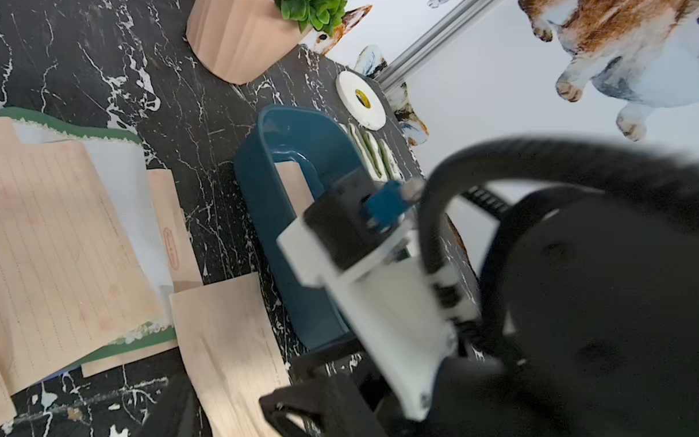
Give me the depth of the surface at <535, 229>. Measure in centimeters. 12 cm.
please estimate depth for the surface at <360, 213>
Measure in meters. 0.18 m.
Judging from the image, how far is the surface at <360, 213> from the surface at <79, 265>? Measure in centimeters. 19 cm.
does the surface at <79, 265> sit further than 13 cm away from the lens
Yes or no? Yes.
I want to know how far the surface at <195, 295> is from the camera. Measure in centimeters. 29 cm.
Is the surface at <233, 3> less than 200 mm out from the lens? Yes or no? No.
